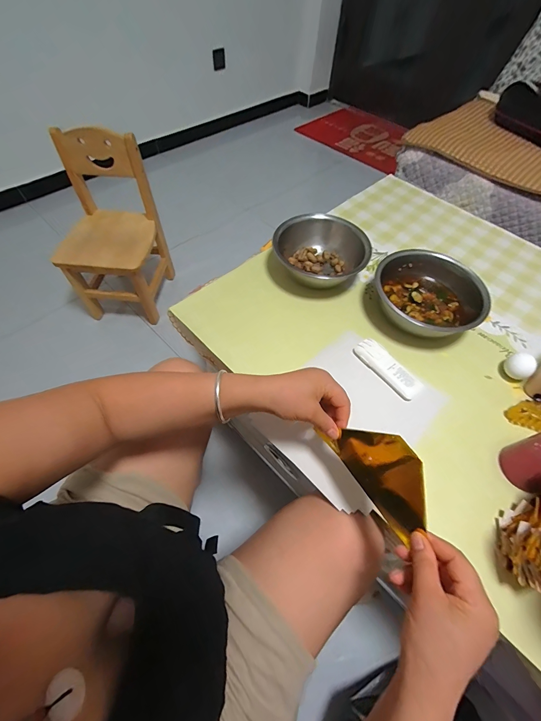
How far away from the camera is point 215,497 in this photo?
863mm

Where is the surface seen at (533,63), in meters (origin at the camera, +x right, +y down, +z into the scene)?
(1.140, -1.284, 1.329)

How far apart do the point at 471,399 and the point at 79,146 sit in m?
1.179

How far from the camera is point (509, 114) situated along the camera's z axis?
1250 millimetres

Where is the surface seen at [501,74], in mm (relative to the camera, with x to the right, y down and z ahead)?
(1081, -1341, 1438)

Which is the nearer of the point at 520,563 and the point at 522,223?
the point at 520,563

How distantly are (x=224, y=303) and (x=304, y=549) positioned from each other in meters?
0.442

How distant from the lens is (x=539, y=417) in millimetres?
471

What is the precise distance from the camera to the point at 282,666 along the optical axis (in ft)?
1.159

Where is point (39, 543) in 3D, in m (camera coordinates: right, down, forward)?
(-0.179, 0.142, 0.238)

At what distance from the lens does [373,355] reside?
0.529 metres

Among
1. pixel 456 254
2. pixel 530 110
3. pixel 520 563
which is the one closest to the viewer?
pixel 520 563

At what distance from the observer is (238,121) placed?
2.036 m

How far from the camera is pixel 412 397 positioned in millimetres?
506

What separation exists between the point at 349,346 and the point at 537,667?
45.4 cm

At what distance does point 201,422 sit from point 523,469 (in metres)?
0.438

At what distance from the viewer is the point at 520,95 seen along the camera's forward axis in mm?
1257

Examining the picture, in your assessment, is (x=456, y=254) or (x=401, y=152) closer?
(x=456, y=254)

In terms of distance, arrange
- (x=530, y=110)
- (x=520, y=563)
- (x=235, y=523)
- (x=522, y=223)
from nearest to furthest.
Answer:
(x=520, y=563)
(x=235, y=523)
(x=522, y=223)
(x=530, y=110)

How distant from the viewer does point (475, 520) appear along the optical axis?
1.370 feet

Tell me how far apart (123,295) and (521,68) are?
77.24 inches

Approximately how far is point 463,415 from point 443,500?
0.149 m

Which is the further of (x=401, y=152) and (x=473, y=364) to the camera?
(x=401, y=152)
